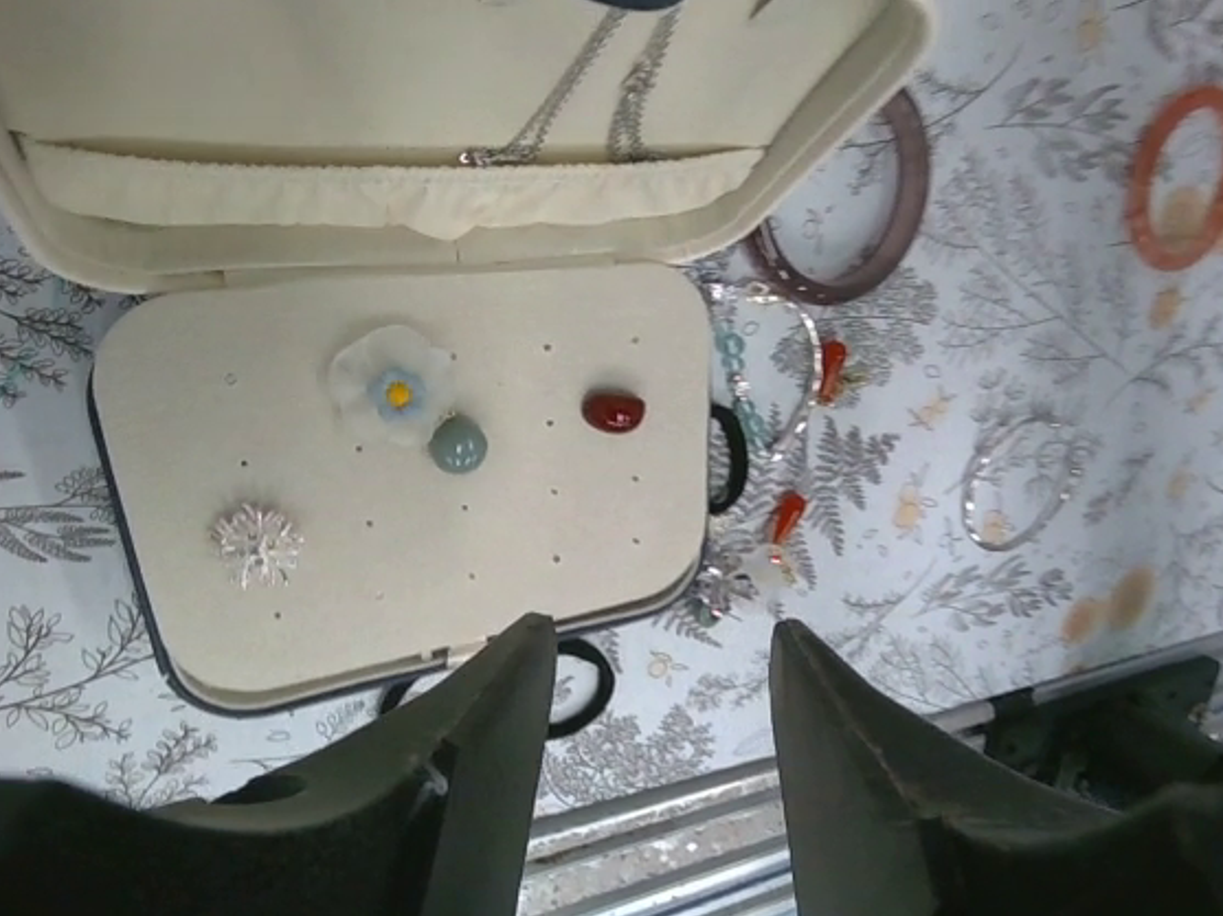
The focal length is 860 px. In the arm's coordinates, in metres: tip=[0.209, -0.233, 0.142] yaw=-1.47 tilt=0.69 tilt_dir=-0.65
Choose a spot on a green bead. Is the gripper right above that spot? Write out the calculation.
Green bead: at (459, 442)
Spot straight below the gripper: (474, 478)
Offset right in the image ≈ -0.005 m
Offset up in the image ≈ 0.013 m
Image right, in the arm's axes = (cos(yaw), sin(yaw)) = (cos(-1.47), sin(-1.47)) = (0.101, -0.995)
Image up, in the arm's axes = (-sin(yaw), cos(yaw)) = (0.995, 0.101)
Move = offset right * image right + offset up * image up = -0.005 * (0.101, -0.995) + 0.013 * (0.995, 0.101) = (0.012, 0.006) m
Target = tip + move = (0.209, -0.233) + (0.012, 0.006) = (0.221, -0.227) m
Length of the move = sqrt(0.012^2 + 0.006^2) = 0.013 m
Lined up (within 0.02 m)? 0.013 < 0.02, so yes
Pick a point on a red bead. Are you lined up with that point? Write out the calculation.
Red bead: at (615, 411)
Spot straight below the gripper: (474, 478)
Offset right in the image ≈ 0.039 m
Offset up in the image ≈ 0.015 m
Image right, in the arm's axes = (cos(yaw), sin(yaw)) = (cos(-1.47), sin(-1.47)) = (0.101, -0.995)
Image up, in the arm's axes = (-sin(yaw), cos(yaw)) = (0.995, 0.101)
Move = offset right * image right + offset up * image up = 0.039 * (0.101, -0.995) + 0.015 * (0.995, 0.101) = (0.019, -0.037) m
Target = tip + move = (0.209, -0.233) + (0.019, -0.037) = (0.228, -0.270) m
Length of the move = sqrt(0.019^2 + (-0.037)^2) = 0.042 m
Lined up (within 0.02 m)? 0.042 >= 0.02, so no
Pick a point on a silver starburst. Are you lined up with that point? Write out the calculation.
Silver starburst: at (255, 537)
Spot straight below the gripper: (474, 478)
Offset right in the image ≈ -0.056 m
Offset up in the image ≈ -0.005 m
Image right, in the arm's axes = (cos(yaw), sin(yaw)) = (cos(-1.47), sin(-1.47)) = (0.101, -0.995)
Image up, in the arm's axes = (-sin(yaw), cos(yaw)) = (0.995, 0.101)
Move = offset right * image right + offset up * image up = -0.056 * (0.101, -0.995) + (-0.005) * (0.995, 0.101) = (-0.011, 0.055) m
Target = tip + move = (0.209, -0.233) + (-0.011, 0.055) = (0.198, -0.178) m
Length of the move = sqrt((-0.011)^2 + 0.055^2) = 0.056 m
Lined up (within 0.02 m)? 0.056 >= 0.02, so no
